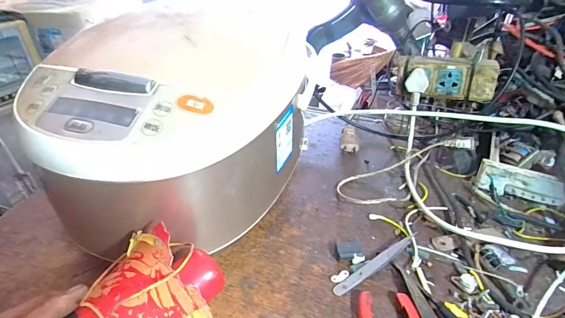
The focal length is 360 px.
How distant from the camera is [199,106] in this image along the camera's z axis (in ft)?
0.964

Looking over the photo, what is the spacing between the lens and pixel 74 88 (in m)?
0.310

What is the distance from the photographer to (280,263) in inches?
15.55

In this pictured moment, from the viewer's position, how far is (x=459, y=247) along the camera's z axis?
0.414 m

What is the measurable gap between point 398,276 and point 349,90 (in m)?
2.084

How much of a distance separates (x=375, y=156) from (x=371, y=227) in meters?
0.168

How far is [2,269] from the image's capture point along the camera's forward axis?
0.382m

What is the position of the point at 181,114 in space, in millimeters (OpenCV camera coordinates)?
(-81, -35, 288)

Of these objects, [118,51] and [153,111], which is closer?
[153,111]

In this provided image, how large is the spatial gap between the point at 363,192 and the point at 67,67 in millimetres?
379

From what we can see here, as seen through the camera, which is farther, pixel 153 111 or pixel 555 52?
pixel 555 52

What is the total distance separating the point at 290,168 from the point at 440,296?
0.701 feet

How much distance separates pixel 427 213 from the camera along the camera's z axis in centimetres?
45.8

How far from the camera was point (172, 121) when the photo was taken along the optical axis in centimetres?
28.3

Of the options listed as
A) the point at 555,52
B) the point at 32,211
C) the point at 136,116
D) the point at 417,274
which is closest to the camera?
the point at 136,116

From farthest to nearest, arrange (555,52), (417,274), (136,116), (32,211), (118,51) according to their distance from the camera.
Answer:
(555,52) > (32,211) > (417,274) > (118,51) > (136,116)

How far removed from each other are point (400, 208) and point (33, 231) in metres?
0.451

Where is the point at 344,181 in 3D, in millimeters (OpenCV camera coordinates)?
(89, 32, 511)

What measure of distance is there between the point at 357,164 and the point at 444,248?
0.182m

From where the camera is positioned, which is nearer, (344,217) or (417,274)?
(417,274)

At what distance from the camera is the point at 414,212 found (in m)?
0.463

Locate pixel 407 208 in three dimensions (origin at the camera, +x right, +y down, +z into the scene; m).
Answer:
(0.164, 0.065, 0.469)

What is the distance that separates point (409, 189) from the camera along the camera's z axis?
0.502 metres
